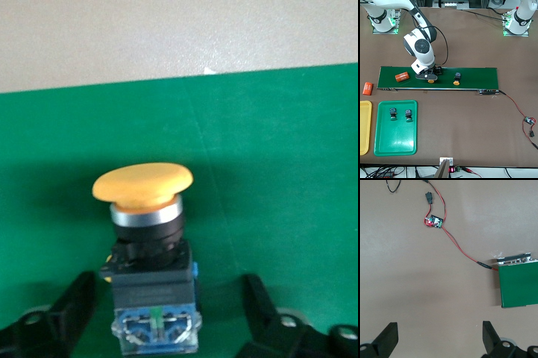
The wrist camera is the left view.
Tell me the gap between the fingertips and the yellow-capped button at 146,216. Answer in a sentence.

Distance from the claw tips to the yellow-capped button at 146,216 is estimated at 2.8 inches.

